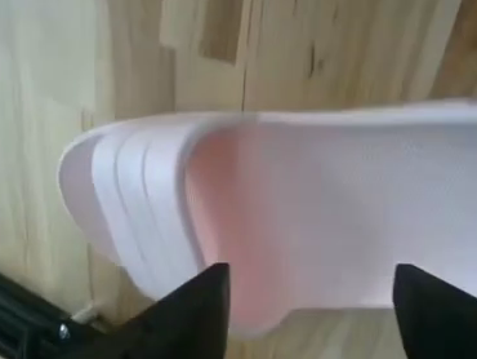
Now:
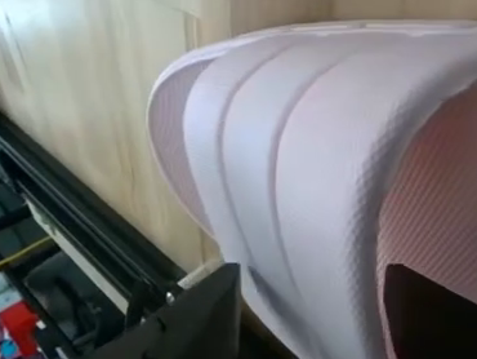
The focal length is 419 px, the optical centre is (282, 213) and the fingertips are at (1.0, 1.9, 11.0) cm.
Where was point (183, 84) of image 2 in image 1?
[88, 148]
